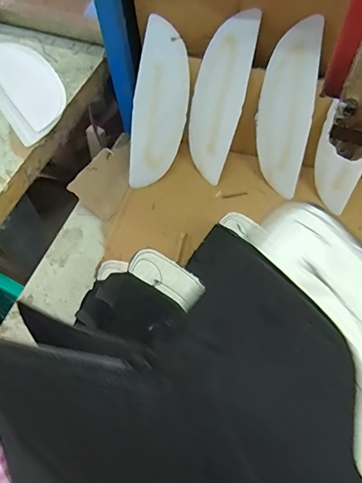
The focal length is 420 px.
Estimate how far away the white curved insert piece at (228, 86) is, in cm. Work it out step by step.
Endpoints: (250, 8), (212, 185)
Actual size ≈ 24.6 cm
Apparent size = √((250 - 212)² + (185 - 8)²) = 181 px
Distance = focal length × actual size / apparent size = 420 × 24.6 / 181 = 57.1 cm
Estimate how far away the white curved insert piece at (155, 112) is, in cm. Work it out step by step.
Endpoints: (161, 16), (140, 188)
Actual size ≈ 24.1 cm
Apparent size = √((161 - 140)² + (188 - 16)²) = 173 px
Distance = focal length × actual size / apparent size = 420 × 24.1 / 173 = 58.5 cm
